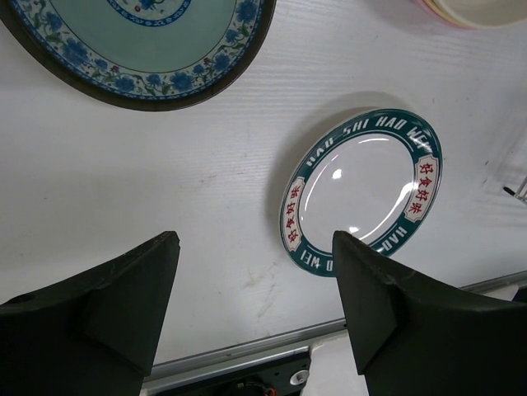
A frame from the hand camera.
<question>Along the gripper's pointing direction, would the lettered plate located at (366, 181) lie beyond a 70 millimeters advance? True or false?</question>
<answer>True</answer>
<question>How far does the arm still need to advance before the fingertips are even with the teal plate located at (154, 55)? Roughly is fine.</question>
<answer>112 millimeters</answer>
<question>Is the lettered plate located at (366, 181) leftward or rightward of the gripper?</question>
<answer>Right</answer>
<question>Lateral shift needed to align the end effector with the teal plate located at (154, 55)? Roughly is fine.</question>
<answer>Left by 62 millimeters</answer>
